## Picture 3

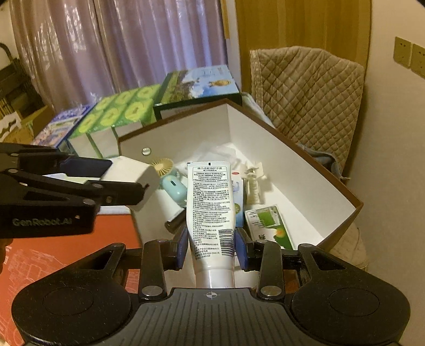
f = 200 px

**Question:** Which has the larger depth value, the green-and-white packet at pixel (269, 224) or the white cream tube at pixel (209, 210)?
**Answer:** The green-and-white packet.

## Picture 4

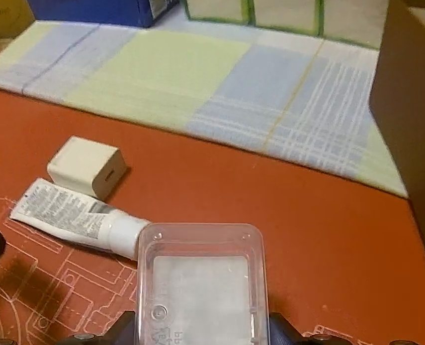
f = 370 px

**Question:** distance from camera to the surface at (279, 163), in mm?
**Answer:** 288 mm.

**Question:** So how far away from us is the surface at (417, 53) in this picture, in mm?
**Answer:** 210 mm.

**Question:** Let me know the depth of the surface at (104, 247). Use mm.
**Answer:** 234 mm.

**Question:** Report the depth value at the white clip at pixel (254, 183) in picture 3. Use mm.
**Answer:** 343 mm.

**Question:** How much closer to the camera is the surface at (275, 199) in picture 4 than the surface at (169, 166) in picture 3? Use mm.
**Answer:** 131 mm.

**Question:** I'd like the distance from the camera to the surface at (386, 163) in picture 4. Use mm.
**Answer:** 274 mm.

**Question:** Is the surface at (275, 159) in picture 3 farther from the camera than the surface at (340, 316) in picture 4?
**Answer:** Yes.

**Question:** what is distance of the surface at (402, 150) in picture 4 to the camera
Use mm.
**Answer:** 258 mm.

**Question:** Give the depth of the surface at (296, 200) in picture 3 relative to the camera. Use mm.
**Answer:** 326 mm.

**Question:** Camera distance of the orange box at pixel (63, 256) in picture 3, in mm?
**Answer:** 304 mm.

